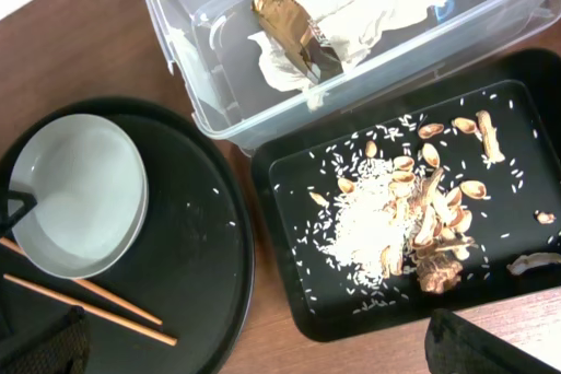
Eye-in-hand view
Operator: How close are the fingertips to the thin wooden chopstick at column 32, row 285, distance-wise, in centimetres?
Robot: 43.5
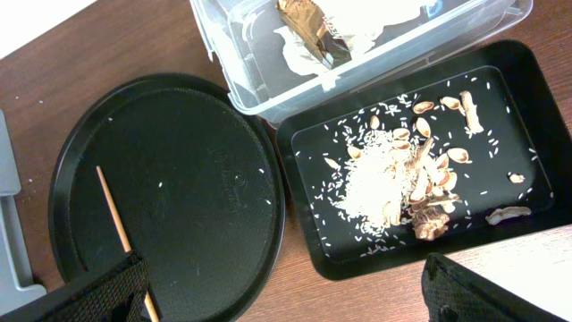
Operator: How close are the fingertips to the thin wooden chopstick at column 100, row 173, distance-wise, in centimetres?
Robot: 43.5
